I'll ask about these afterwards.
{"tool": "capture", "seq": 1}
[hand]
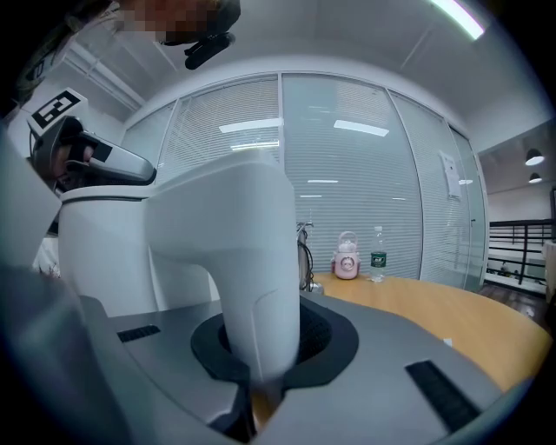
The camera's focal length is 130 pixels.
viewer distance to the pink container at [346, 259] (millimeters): 489
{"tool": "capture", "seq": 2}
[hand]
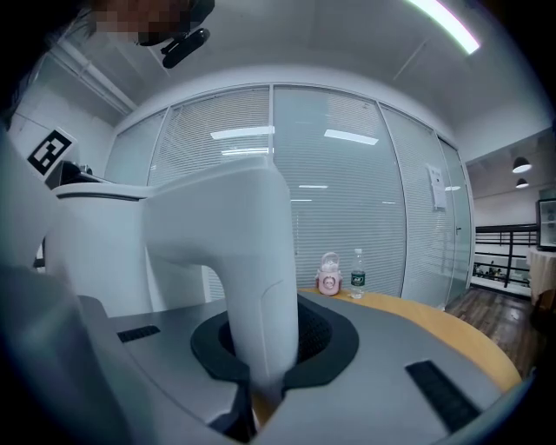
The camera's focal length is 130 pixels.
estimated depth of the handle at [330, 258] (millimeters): 574
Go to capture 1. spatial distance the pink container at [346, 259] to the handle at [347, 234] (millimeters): 103
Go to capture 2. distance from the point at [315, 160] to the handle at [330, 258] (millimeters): 630
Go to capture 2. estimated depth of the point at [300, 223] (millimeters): 793
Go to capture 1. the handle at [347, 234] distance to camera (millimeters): 519
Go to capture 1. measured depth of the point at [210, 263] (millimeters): 58
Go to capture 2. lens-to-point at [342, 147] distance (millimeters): 818
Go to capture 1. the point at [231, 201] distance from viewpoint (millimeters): 55
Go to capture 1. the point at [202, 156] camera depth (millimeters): 789
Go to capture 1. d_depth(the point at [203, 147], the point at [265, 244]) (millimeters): 735
